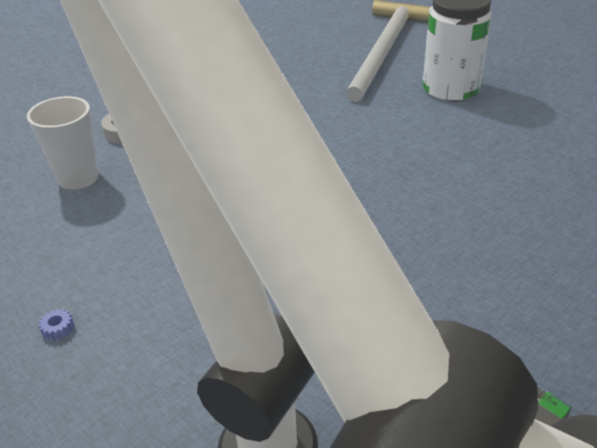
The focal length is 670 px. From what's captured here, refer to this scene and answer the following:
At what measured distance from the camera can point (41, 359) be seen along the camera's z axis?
63.7 centimetres

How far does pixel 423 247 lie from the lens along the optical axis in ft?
2.42

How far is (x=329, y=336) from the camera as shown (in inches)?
8.82

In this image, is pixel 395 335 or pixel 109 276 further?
pixel 109 276

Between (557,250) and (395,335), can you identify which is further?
(557,250)

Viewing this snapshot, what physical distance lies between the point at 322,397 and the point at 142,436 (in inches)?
6.13

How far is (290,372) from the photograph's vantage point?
17.61 inches

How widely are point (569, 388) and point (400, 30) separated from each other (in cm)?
73.5

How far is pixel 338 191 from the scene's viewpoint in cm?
23.3

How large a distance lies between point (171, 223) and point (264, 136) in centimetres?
16.0

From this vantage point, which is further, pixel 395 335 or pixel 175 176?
pixel 175 176

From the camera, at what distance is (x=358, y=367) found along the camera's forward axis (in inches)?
8.71

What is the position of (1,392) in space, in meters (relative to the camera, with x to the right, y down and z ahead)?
(-0.264, 0.150, 0.610)

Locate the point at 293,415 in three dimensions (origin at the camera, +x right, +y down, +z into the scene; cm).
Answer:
(-0.3, 13.9, 48.8)

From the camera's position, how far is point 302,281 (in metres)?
0.23

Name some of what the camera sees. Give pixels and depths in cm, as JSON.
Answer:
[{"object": "cup", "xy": [66, 140], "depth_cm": 78.6}, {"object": "gear", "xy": [58, 329], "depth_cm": 64.9}, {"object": "hammer", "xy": [384, 42], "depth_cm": 107.9}, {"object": "jar", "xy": [456, 48], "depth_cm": 91.9}]

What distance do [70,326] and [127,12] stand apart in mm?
480

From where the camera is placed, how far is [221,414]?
458 mm
